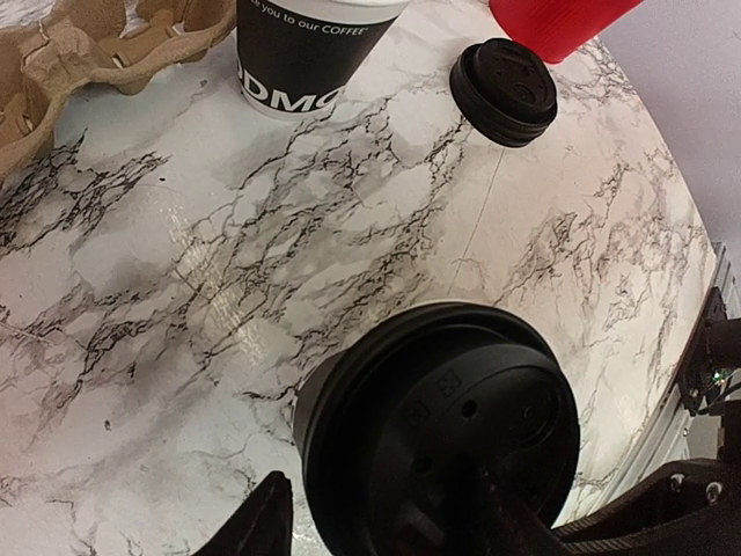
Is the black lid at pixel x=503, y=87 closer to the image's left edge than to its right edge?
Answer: No.
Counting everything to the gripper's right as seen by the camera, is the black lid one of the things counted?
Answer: Yes.
